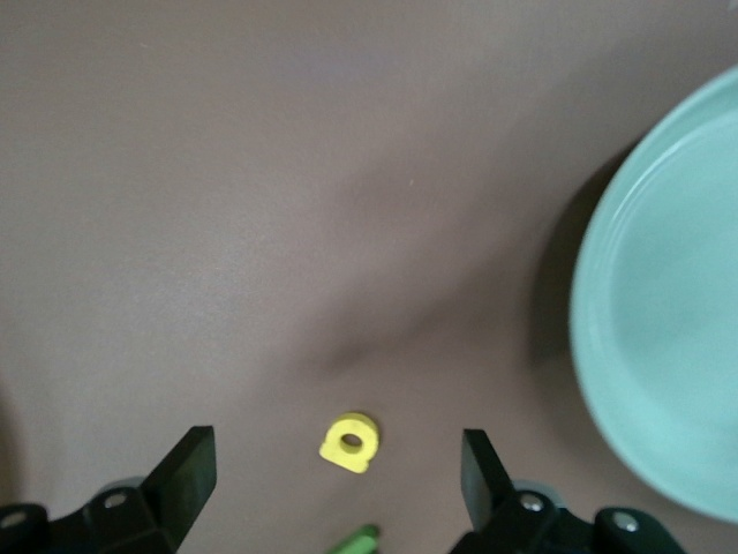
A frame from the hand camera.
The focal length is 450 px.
- Give the two-axis move, ignoring depth, that centers the gripper on the blue plate at x=654, y=297. I need it in centimeters. Answer in JSON. Use signs: + is right and up.
- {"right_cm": 13.8, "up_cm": 4.7}
- gripper pushed 7.7 cm where it points... still short of the blue plate at x=654, y=297? Answer in JSON.
- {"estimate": false}
